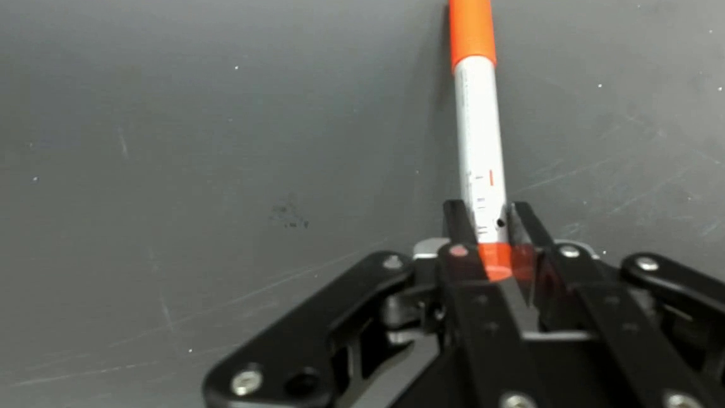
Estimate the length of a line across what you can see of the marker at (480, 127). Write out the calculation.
True size ~ 1.6 cm
Edge pixels: (458, 129), (499, 126)
Size in pixels = sqrt((499 - 458)**2 + (129 - 126)**2) = 41 px
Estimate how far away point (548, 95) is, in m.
0.237
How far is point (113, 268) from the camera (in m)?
0.233
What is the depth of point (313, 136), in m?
0.231
